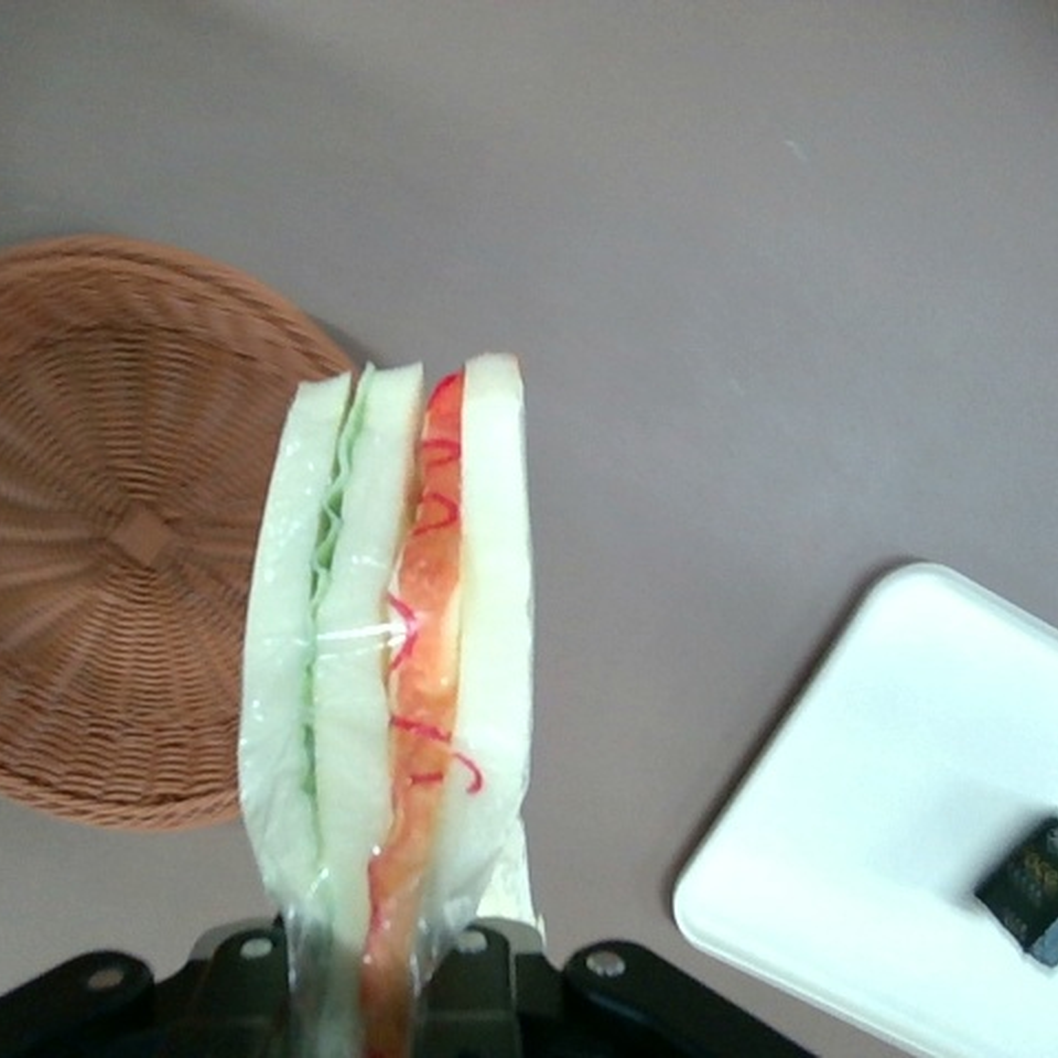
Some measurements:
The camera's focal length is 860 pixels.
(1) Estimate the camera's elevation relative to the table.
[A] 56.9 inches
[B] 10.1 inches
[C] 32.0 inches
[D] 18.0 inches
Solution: D
